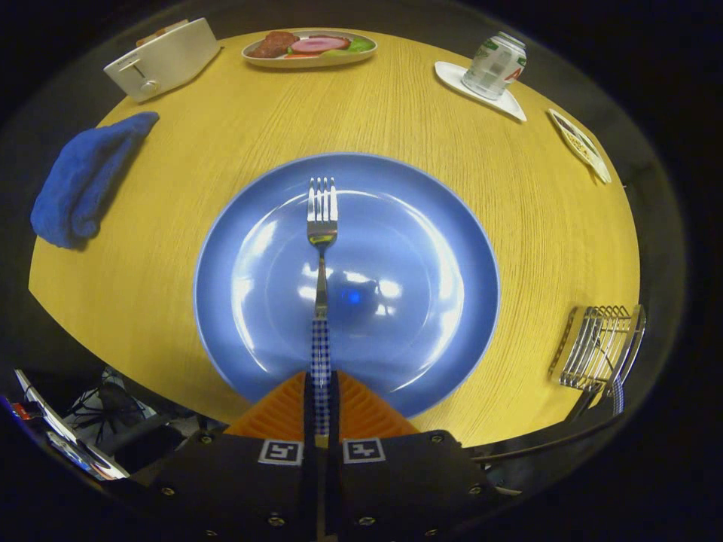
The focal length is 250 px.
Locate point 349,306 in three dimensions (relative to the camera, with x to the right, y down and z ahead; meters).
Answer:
(-0.008, 0.028, 0.166)

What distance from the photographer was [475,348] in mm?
153

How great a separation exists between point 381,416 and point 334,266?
0.11 metres

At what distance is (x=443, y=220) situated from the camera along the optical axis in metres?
0.17

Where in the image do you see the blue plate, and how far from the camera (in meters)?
(438, 226), 0.174 meters

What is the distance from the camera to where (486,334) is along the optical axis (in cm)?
15.2

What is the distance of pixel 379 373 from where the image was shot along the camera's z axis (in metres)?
0.16

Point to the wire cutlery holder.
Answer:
[598,346]

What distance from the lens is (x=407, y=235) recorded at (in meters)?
0.18

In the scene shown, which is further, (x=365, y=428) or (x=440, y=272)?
(x=440, y=272)

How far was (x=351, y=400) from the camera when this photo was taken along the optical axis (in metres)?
0.11

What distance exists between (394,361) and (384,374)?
0.042 feet

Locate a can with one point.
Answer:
[496, 65]

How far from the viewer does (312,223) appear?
0.16 metres

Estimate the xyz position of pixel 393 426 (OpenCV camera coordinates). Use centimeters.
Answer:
(1.6, 7.3, 8.2)

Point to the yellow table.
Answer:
(175, 263)

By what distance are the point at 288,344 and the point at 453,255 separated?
139 millimetres

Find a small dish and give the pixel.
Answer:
[580,143]

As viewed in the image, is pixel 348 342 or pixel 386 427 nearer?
pixel 386 427

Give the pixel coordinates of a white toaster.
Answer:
[163, 59]

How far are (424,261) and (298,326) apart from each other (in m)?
0.10

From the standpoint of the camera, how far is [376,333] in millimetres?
166
